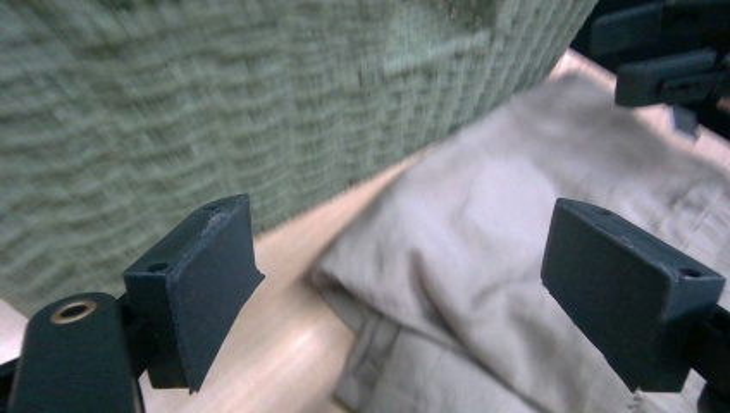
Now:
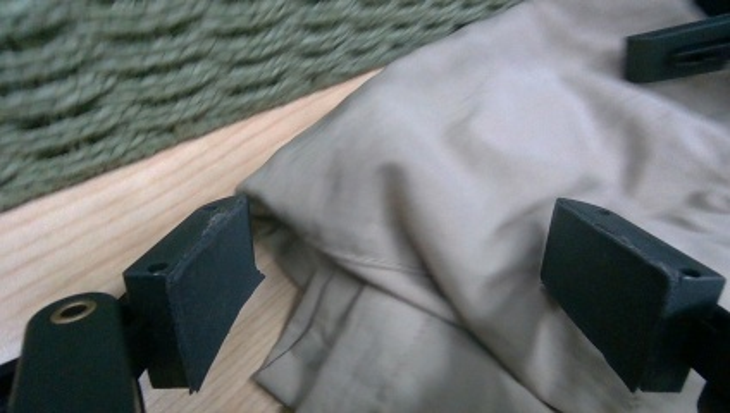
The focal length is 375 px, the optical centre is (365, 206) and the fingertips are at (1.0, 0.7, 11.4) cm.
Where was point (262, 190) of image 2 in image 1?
[333, 269]
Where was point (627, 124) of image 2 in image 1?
[581, 197]
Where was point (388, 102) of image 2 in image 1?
[404, 197]
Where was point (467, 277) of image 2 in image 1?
[469, 320]
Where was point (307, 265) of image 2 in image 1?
[360, 317]
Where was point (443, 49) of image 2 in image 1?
[443, 154]
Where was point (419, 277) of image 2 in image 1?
[436, 323]
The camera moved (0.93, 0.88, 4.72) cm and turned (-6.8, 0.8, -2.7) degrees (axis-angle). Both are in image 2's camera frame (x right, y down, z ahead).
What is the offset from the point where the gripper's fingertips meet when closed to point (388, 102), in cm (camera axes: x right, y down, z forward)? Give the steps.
In image 1: (404, 197)
Lens distortion: small
Corrected for the turn = (404, 197) rotated by (6.8, -0.8, 2.7) degrees = (401, 154)
Shift in y = 154 - 102 = 52 px
Pixels from centre = 154 - 206 = -52 px
Depth = (focal length * move down - pixels from centre * move ahead) / shift = (375 * 0.88 - (-52) * 4.72) / 52 = (330 - (-245.44)) / 52 = 575.44 / 52 = 11.1 cm
Right of the camera = (x - centre x) * depth / focal length = (388 - 365) * 11.1 / 375 = 0.7 cm
Down from the camera = (y - centre y) * depth / focal length = (102 - 206) * 11.1 / 375 = -3.1 cm
Offset = (right, down, depth) - fingertips = (0.7, -3.1, 11.1) - (1.0, 0.7, 11.4) = (-0.3, -3.8, -0.3) cm
Is that point where the fingertips would close? no
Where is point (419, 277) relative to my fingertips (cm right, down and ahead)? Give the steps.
In image 1: (436, 323)
Lens distortion: small
Corrected for the turn = (436, 323) rotated by (6.8, -0.8, 2.7) degrees = (424, 278)
Shift in x = 424 - 419 = 5 px, too small to triangulate
Estimated depth ~ 9.2 cm
Right of the camera = (x - centre x) * depth / focal length = (419 - 365) * 9.2 / 375 = 1.3 cm
Down from the camera = (y - centre y) * depth / focal length = (277 - 206) * 9.2 / 375 = 1.7 cm
Offset = (right, down, depth) - fingertips = (1.3, 1.7, 9.2) - (1.0, 0.7, 11.4) = (0.3, 1.0, -2.2) cm
Is that point where the fingertips would close? yes
